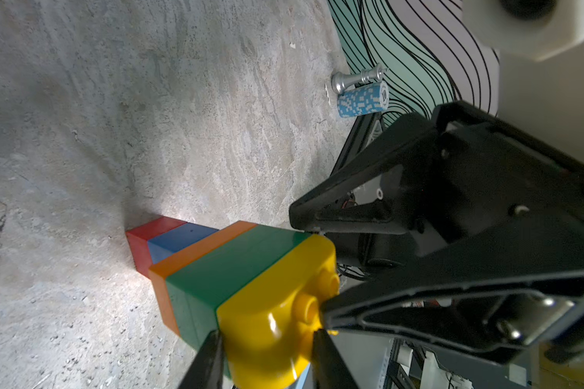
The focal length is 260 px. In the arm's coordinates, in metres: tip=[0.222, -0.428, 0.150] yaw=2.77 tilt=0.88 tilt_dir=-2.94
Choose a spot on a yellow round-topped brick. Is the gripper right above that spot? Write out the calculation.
Yellow round-topped brick: pixel (269, 316)
Spot straight below the gripper: (267, 339)
Error right in the picture ≈ -0.005 m
Error up in the picture ≈ 0.012 m
Picture right, in the arm's axes = (cos(yaw), sin(yaw)) = (cos(2.77), sin(2.77)) = (-0.932, 0.363)
Picture up, in the arm's axes = (-sin(yaw), cos(yaw)) = (-0.363, -0.932)
Move = error right × picture right + error up × picture up = -0.005 × (-0.932, 0.363) + 0.012 × (-0.363, -0.932) = (0.000, -0.013) m
Target = tip + move = (0.222, -0.428) + (0.000, -0.013) = (0.222, -0.441) m
Distance to move = √(0.000² + (-0.013)²) = 0.013 m
Lined up (within 0.02 m)? 0.013 < 0.02, so yes
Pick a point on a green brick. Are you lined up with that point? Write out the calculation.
Green brick: pixel (202, 284)
Spot straight below the gripper: (267, 339)
Error right in the picture ≈ -0.010 m
Error up in the picture ≈ 0.014 m
Picture right, in the arm's axes = (cos(yaw), sin(yaw)) = (cos(2.77), sin(2.77)) = (-0.932, 0.363)
Picture up, in the arm's axes = (-sin(yaw), cos(yaw)) = (-0.363, -0.932)
Move = error right × picture right + error up × picture up = -0.010 × (-0.932, 0.363) + 0.014 × (-0.363, -0.932) = (0.004, -0.017) m
Target = tip + move = (0.222, -0.428) + (0.004, -0.017) = (0.226, -0.445) m
Distance to move = √(0.004² + (-0.017)²) = 0.017 m
Lined up (within 0.02 m)? 0.017 < 0.02, so yes
